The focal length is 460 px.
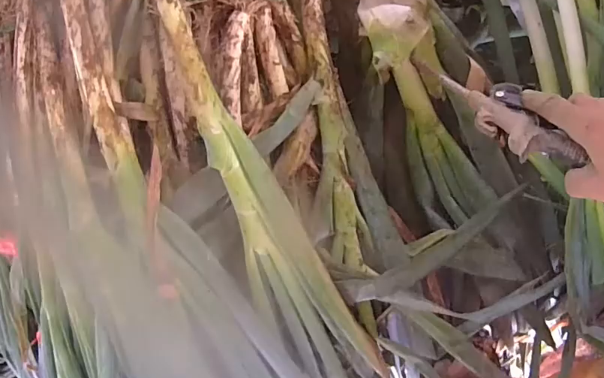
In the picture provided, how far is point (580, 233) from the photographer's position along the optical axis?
0.433 m

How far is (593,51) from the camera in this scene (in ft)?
1.471

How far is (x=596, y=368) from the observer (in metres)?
0.474

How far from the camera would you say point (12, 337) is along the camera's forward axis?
57.4 centimetres

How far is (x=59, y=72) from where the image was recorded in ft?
1.346

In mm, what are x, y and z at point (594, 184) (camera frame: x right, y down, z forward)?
(210, -5, 286)

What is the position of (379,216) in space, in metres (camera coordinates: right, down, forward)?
(0.083, 0.030, 0.488)

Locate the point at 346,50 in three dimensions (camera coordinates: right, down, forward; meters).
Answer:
(0.053, -0.172, 0.556)

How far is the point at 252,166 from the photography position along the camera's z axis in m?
0.411

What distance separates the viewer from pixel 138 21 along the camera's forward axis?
40.4cm

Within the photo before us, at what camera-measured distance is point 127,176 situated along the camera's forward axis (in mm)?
393

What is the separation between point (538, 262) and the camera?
54.2 cm

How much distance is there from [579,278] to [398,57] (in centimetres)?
30.9
